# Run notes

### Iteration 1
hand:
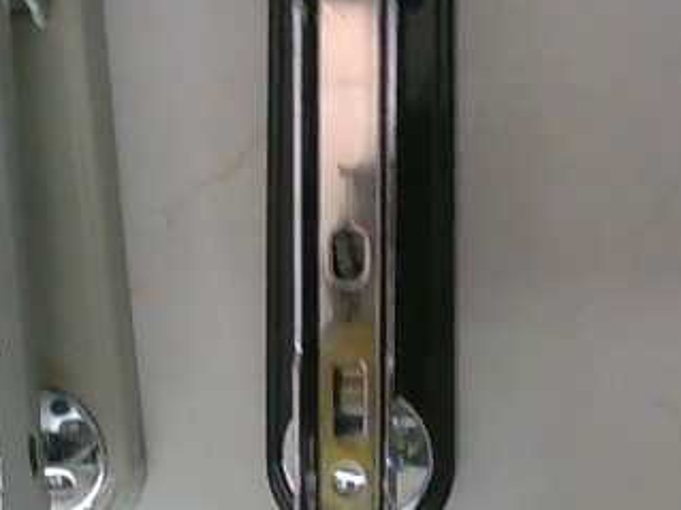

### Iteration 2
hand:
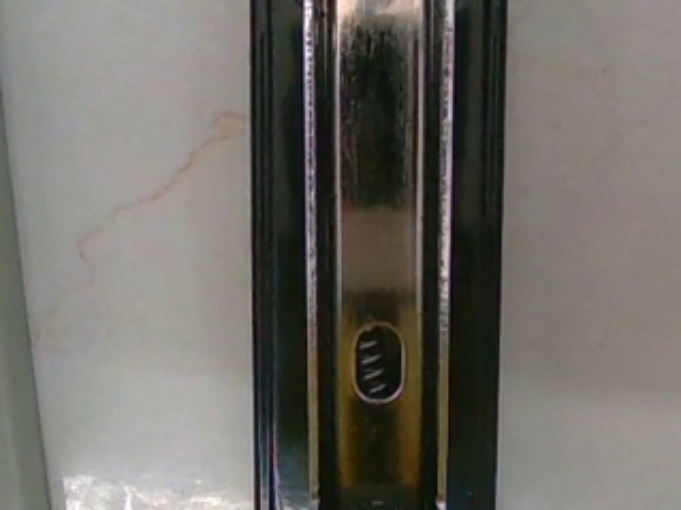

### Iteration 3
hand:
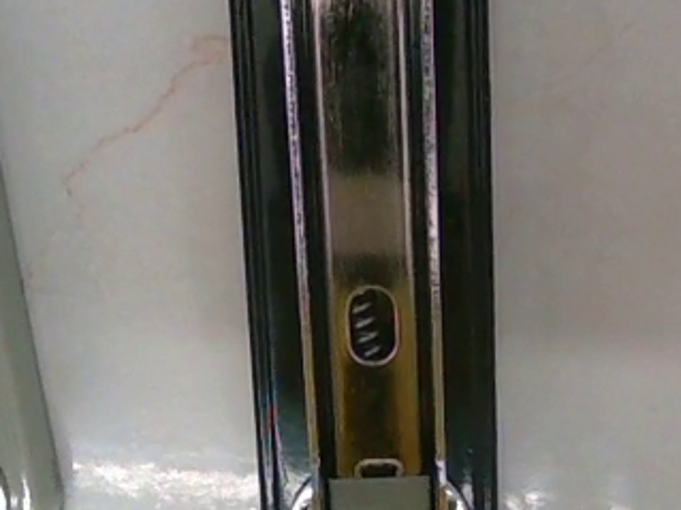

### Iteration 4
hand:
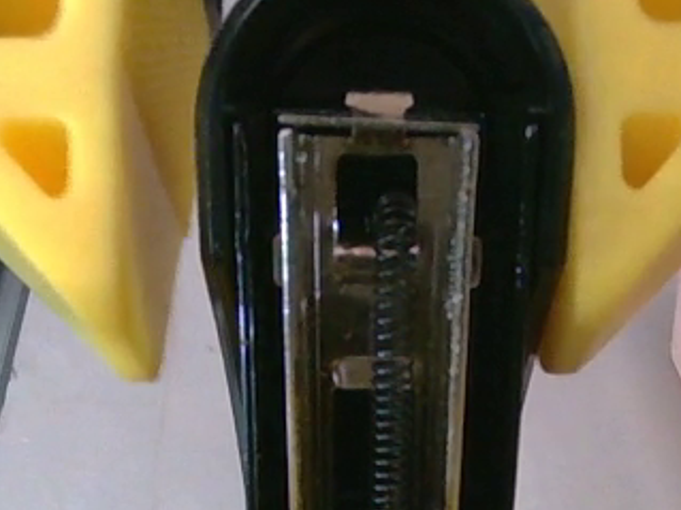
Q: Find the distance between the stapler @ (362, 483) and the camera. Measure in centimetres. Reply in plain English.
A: From the lens, the stapler @ (362, 483) is about 6.6 cm away.
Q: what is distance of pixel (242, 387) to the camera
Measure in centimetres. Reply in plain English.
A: The distance between the lens and pixel (242, 387) is 6.3 cm.
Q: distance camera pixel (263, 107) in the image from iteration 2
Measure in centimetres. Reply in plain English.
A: The depth at pixel (263, 107) in the image from iteration 2 is 9.7 cm.
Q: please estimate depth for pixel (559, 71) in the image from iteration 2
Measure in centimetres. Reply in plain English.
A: The distance from the camera to pixel (559, 71) in the image from iteration 2 is 11.6 cm.
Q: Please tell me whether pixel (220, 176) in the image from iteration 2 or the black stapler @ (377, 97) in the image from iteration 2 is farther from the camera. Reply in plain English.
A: Between pixel (220, 176) in the image from iteration 2 and the black stapler @ (377, 97) in the image from iteration 2, the more distant from the lens is pixel (220, 176) in the image from iteration 2.
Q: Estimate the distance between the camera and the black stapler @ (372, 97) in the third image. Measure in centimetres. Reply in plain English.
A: The range from the camera to the black stapler @ (372, 97) in the third image is 9.9 cm.
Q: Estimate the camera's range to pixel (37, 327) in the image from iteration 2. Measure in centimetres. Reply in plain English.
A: Measured from the camera, pixel (37, 327) in the image from iteration 2 is 12.8 cm away.
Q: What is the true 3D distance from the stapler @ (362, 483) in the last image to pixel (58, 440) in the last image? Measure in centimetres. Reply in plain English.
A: A string stretched from the stapler @ (362, 483) in the last image to pixel (58, 440) in the last image would measure 22.7 cm.
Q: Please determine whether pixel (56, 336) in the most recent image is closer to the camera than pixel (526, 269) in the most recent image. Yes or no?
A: no
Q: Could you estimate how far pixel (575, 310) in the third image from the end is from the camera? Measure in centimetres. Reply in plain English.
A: The camera's distance to pixel (575, 310) in the third image from the end comes out to 12.2 cm.
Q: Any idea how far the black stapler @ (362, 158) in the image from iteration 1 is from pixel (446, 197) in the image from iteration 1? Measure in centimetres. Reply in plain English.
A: The black stapler @ (362, 158) in the image from iteration 1 and pixel (446, 197) in the image from iteration 1 are 2.9 cm apart.
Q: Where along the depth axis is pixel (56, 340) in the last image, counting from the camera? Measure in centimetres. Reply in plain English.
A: The depth of pixel (56, 340) in the last image is 29.8 cm.
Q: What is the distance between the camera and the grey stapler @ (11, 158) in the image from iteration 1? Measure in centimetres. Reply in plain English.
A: From the lens, the grey stapler @ (11, 158) in the image from iteration 1 is about 14.7 cm away.
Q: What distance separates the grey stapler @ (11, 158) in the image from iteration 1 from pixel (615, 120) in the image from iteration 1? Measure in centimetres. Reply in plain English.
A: In the real scene, the grey stapler @ (11, 158) in the image from iteration 1 and pixel (615, 120) in the image from iteration 1 are separated by 10.7 cm, point to point.
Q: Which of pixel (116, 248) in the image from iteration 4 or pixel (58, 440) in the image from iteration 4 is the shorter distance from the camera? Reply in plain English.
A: In the comparison between pixel (116, 248) in the image from iteration 4 and pixel (58, 440) in the image from iteration 4, the closer to the camera is pixel (116, 248) in the image from iteration 4.
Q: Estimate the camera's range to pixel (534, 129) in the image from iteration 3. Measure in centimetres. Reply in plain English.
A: Pixel (534, 129) in the image from iteration 3 has a depth from the camera of 11.8 cm.
